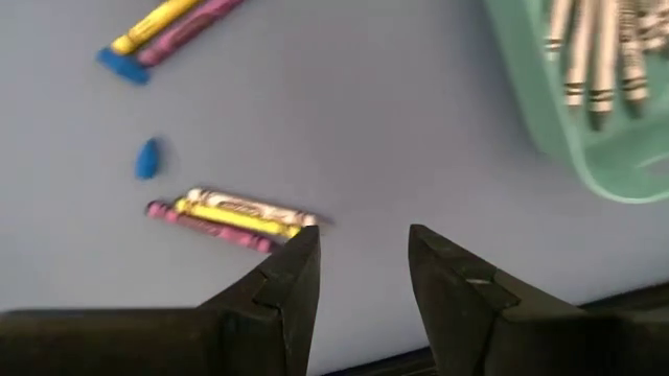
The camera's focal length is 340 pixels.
- To have my jaws aim straight at the teal tray at (580, 157), which way in my camera view: up or down?
- up
- Would moving the gripper 0.03 meters in its pointing direction leave it still before the teal tray at (580, 157)? Answer yes or no.
- yes
- left/right distance from the fingertips to the teal tray at (580, 157)
Give it in metres.
- 0.094 meters right
